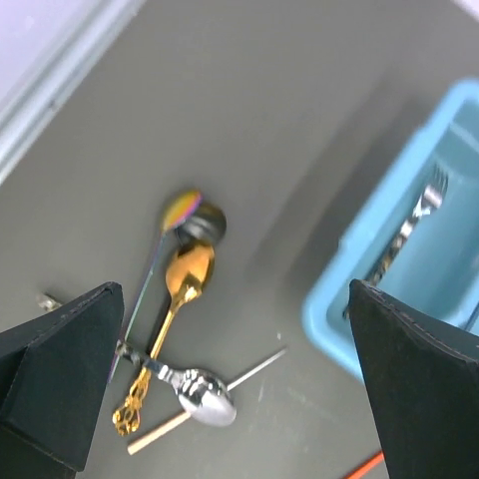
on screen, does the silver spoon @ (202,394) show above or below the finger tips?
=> In the photo, the silver spoon @ (202,394) is below the finger tips.
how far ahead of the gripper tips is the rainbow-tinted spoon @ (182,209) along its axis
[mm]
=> Something like 185mm.
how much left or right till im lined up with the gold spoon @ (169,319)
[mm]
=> Looks like 62mm left.
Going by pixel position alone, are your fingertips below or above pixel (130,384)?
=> The fingertips appear above pixel (130,384) in the image.
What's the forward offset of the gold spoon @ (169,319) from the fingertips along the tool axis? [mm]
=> That'd be 101mm.
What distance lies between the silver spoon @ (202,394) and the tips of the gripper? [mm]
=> About 252mm straight-line.
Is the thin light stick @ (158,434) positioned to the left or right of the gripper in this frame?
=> Easy: left.
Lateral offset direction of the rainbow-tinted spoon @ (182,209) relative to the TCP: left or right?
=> Left, no doubt.
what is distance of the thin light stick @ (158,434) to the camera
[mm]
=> I'd estimate 375mm.
